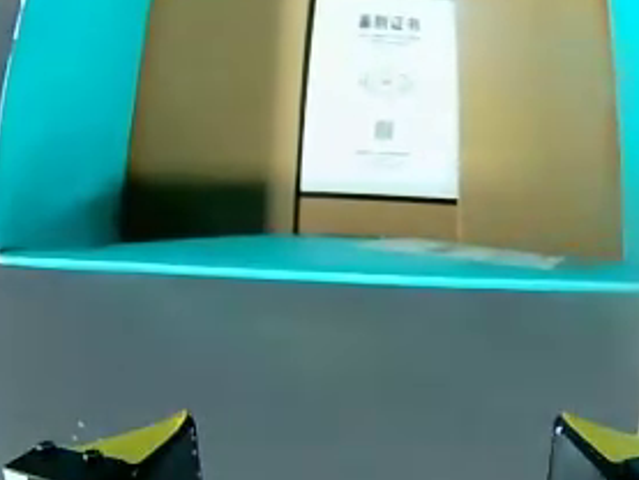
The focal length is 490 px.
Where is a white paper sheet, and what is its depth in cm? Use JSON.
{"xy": [381, 91], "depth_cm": 35.0}
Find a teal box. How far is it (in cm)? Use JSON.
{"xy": [51, 51], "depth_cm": 22.3}
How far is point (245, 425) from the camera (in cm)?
34.9
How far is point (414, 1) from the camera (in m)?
0.347
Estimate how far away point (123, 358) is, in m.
0.347
